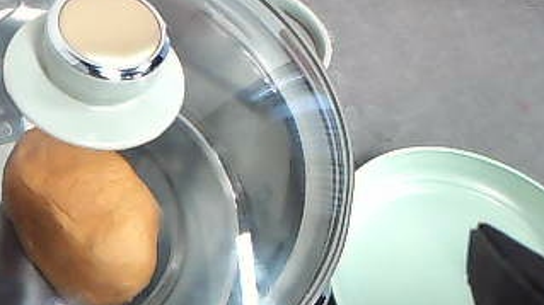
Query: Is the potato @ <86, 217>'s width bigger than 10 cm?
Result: nope
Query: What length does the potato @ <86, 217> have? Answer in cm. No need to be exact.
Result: 9 cm end to end.
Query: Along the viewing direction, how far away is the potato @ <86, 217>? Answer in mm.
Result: Roughly 344 mm from the viewpoint.
